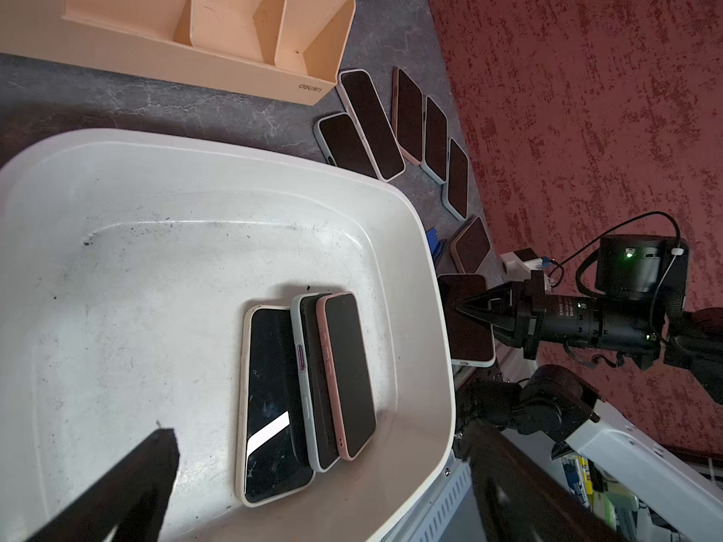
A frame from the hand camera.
The camera sees the pink-cased phone located at (360, 401) at a depth of 32.1 cm.
To point right at the white case located at (345, 100), I need to shift 3.1 cm right and 9.3 cm up.
The left/right displacement of the pink-cased phone located at (360, 401) relative to the tool tip is 3.9 cm right.
Along where the gripper points, the separation between its tips and the white case located at (345, 100) is 40.1 cm.
